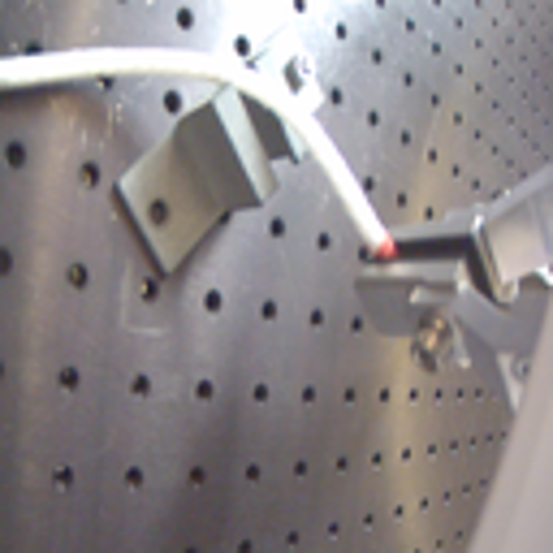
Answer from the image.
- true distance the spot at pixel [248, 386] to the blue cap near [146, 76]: not in frame
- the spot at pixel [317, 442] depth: 196 mm
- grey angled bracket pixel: [196, 174]
